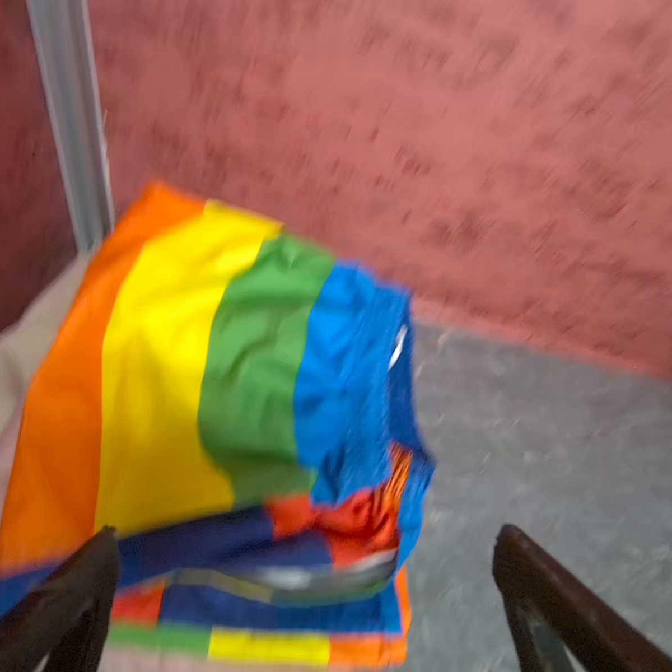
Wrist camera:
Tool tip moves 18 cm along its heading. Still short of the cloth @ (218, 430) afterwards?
No.

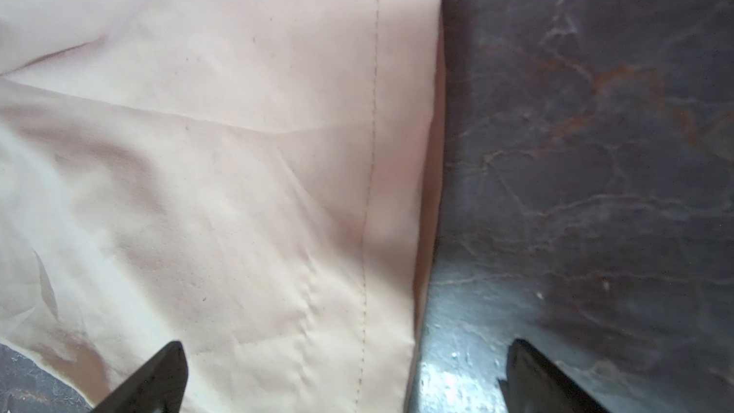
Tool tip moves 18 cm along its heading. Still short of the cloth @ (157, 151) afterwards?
No.

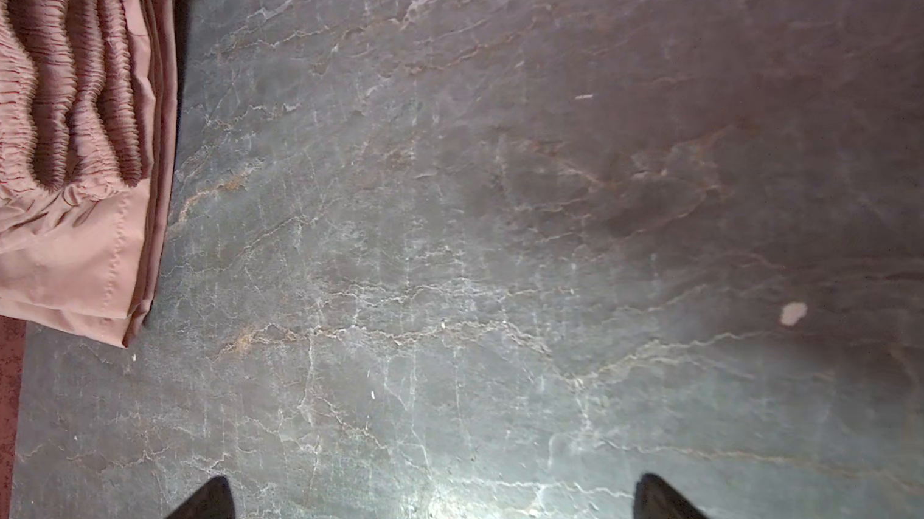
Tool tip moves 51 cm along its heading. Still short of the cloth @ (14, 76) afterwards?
No.

